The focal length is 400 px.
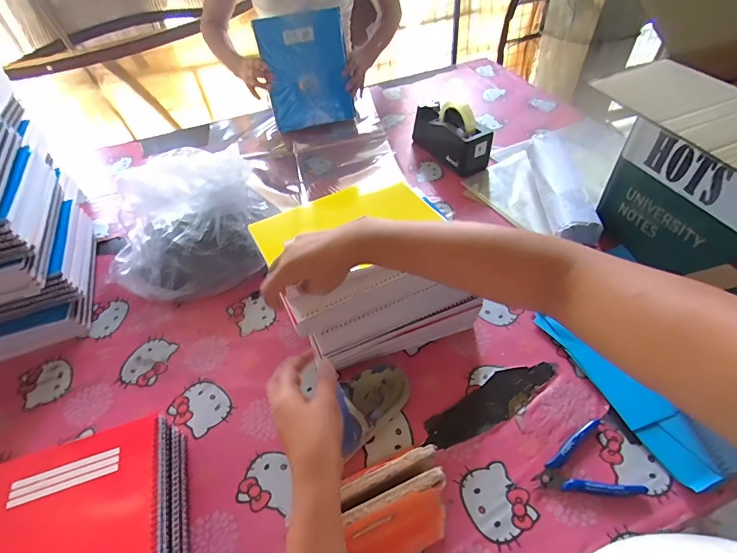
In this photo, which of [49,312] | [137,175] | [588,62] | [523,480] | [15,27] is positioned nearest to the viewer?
[523,480]

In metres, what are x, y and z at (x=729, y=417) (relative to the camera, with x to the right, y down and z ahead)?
(0.209, 0.081, 0.230)

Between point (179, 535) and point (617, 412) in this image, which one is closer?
point (179, 535)

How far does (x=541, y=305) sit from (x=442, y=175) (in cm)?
63.0

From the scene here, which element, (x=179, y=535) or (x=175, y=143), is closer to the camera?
(x=179, y=535)

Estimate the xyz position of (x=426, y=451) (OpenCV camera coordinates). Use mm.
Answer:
(59, 178, 405)

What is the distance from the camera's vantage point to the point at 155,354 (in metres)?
0.63

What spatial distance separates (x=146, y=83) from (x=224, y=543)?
66.45 inches

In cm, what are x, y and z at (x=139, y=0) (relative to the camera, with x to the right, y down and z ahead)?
(-83.1, -100.5, 144.3)

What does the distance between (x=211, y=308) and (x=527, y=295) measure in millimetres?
536

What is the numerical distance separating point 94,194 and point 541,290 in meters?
2.02

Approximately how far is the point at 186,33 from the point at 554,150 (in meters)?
1.51

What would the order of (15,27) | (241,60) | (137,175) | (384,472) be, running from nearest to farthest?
(384,472), (137,175), (241,60), (15,27)

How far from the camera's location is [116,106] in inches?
61.60

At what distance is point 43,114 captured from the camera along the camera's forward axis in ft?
5.06

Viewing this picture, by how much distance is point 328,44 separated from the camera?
987 mm

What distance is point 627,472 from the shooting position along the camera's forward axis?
476 mm

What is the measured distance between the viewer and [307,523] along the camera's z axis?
30.4cm

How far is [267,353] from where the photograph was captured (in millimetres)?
619

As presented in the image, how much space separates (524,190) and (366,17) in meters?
0.76

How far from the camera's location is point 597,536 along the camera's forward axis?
43.8 cm

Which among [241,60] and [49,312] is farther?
[241,60]

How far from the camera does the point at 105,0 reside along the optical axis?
1.40m
